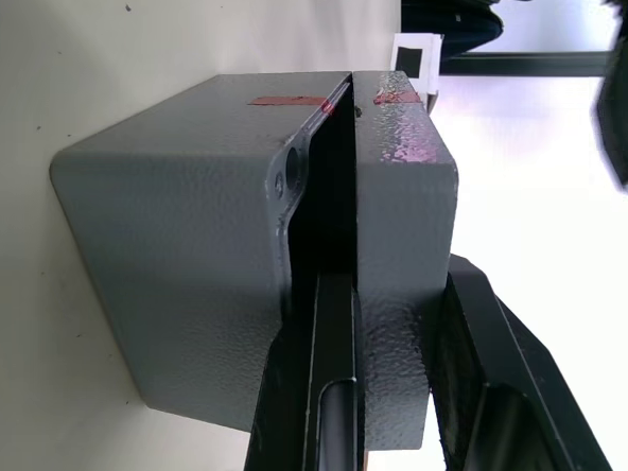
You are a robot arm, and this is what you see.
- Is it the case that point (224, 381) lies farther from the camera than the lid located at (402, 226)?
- Yes.
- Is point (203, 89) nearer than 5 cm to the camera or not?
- No.
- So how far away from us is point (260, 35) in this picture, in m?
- 0.162 m.
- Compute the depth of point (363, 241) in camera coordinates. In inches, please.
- 2.9 in.
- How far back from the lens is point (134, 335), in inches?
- 3.7 in.
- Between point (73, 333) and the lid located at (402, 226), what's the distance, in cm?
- 7.0 cm.
